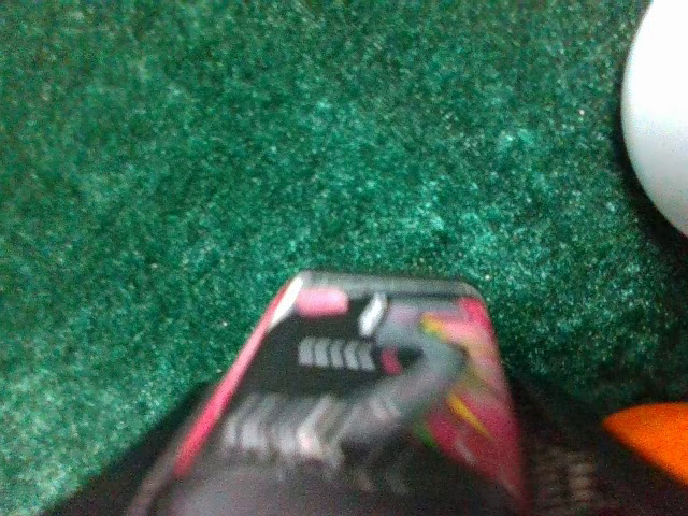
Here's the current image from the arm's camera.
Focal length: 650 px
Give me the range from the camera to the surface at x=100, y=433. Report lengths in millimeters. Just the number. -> 100
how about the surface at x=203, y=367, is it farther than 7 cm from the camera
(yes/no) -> Yes.
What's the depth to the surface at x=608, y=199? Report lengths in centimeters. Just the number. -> 13.9
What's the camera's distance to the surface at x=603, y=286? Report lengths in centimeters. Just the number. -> 14.4
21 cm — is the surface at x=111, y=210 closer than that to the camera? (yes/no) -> Yes.
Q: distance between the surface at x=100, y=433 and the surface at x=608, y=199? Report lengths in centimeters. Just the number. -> 10.9
